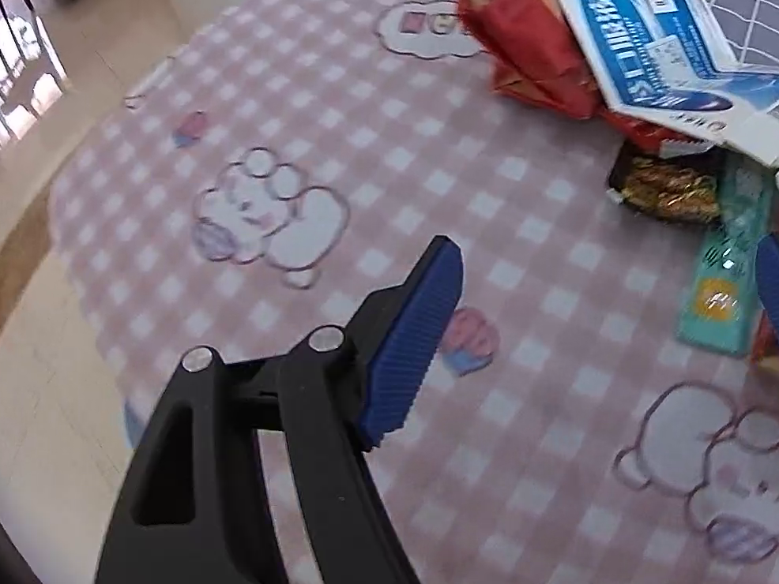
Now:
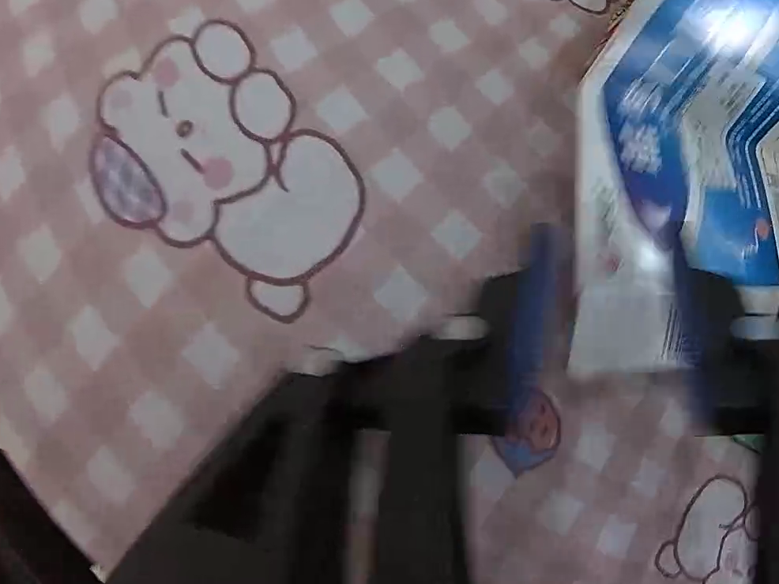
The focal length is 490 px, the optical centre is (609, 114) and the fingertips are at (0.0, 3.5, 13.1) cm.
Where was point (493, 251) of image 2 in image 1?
[432, 223]
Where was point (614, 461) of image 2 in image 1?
[552, 365]
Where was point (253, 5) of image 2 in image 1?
[272, 132]
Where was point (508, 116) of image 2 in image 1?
[441, 140]
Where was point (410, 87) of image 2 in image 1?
[371, 144]
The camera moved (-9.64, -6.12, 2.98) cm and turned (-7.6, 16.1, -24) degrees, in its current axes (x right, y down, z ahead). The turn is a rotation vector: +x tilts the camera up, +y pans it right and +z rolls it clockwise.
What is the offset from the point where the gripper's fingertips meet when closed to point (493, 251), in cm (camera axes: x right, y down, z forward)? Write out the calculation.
Same point in image 1: (432, 223)
Lens distortion: small
Corrected for the turn = (432, 223) rotated by (7.6, -16.1, 24) degrees = (239, 45)
Parallax in x = 239 - 493 = -254 px
Pixels from centre = 239 - 609 = -370 px
Depth = (focal length × move right - pixels from centre × move ahead) / parallax = (490 × (-9.64) - (-370) × 2.98) / (-254) = (-4723.6 - (-1102.6)) / (-254) = -3621 / (-254) = 14.3 cm
Right of the camera ≈ -3.6 cm
Down from the camera ≈ 4.2 cm
Offset = (right, down, depth) - fingertips = (-3.6, 4.2, 14.3) - (0.0, 3.5, 13.1) = (-3.6, 0.7, 1.2) cm
Would the fingertips close on that exact spot? maybe
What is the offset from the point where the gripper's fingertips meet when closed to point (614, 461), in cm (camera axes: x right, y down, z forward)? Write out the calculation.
Same point in image 1: (552, 365)
Lens distortion: too large to triangulate
Estimated depth ≈ 12.2 cm
Right of the camera ≈ 0.1 cm
Down from the camera ≈ 10.7 cm
Offset = (right, down, depth) - fingertips = (0.1, 10.7, 12.2) - (0.0, 3.5, 13.1) = (0.1, 7.2, -0.9) cm
Would the fingertips close on that exact spot? no
